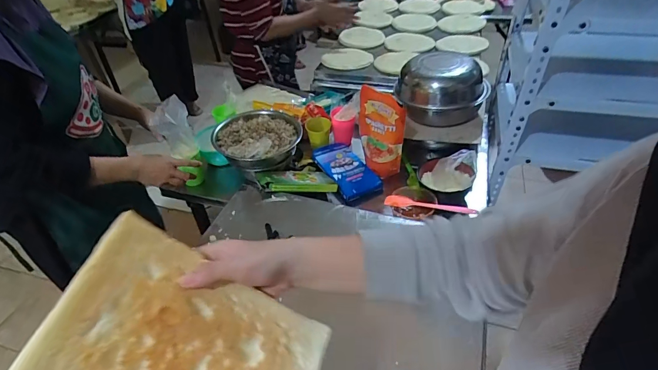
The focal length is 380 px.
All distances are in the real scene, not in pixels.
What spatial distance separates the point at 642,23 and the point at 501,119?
44.4 cm

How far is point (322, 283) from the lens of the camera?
42.5 centimetres

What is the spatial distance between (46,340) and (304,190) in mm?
702

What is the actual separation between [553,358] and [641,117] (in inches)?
35.64

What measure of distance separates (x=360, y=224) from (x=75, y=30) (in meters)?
1.892

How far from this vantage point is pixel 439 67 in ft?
3.369

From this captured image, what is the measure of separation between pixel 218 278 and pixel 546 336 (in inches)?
10.83

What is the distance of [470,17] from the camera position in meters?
1.835

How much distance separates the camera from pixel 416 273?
0.417 m

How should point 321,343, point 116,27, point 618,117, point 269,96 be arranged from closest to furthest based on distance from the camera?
point 321,343
point 618,117
point 269,96
point 116,27

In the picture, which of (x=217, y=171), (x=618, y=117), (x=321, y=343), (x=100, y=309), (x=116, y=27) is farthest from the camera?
(x=116, y=27)

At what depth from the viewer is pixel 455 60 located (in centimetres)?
106.9

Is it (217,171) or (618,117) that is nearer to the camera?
(618,117)

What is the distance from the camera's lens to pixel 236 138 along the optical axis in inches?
41.44

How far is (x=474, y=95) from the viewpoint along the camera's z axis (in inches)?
39.86

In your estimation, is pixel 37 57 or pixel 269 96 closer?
pixel 37 57

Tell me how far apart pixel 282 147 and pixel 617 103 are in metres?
0.794

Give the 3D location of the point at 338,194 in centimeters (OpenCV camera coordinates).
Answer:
(2.5, 2.4, 99.7)

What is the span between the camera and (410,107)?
3.397 feet

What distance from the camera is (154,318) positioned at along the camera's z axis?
32.7 centimetres

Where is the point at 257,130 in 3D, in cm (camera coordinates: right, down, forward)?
(-20.0, -15.3, 105.6)

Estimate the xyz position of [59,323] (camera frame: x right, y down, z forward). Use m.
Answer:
(-0.196, 0.101, 0.276)

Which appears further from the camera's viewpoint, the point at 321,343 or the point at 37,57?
the point at 37,57
